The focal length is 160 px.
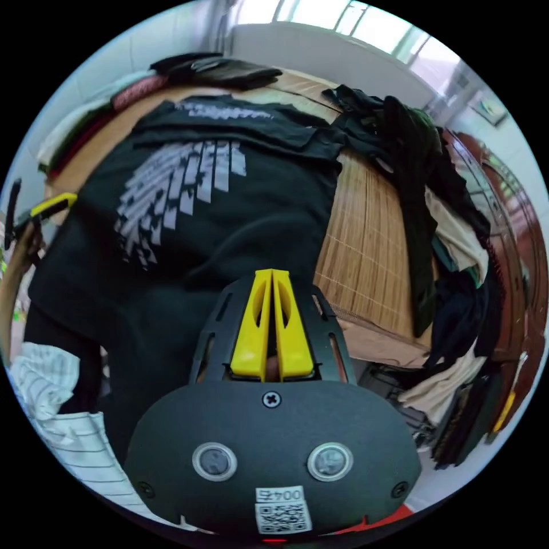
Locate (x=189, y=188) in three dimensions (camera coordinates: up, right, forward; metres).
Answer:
(0.131, -0.126, 0.190)

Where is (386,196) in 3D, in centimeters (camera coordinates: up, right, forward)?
(20.1, 27.0, 30.3)

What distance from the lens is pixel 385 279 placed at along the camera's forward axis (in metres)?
0.238

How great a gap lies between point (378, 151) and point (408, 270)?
0.327 m

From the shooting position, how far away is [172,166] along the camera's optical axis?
7.65 inches

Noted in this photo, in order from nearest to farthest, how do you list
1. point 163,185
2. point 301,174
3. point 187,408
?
point 187,408 < point 163,185 < point 301,174

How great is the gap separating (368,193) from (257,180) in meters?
0.243

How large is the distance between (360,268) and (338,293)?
6.1cm

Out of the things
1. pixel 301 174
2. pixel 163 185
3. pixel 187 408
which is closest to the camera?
pixel 187 408

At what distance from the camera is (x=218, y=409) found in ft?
0.133

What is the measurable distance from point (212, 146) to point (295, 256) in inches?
10.10

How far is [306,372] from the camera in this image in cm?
5.9

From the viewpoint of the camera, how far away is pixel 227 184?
208 mm

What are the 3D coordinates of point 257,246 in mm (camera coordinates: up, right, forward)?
(40, -23, 193)

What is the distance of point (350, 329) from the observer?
222 mm

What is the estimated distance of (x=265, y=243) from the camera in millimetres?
195

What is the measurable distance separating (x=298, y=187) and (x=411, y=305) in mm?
301

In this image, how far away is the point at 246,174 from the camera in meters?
0.219

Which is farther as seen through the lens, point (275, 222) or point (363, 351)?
point (363, 351)

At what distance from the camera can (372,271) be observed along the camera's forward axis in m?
0.235

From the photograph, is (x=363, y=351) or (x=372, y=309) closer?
(x=372, y=309)

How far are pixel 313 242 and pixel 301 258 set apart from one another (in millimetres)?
32

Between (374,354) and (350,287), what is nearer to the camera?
(350,287)
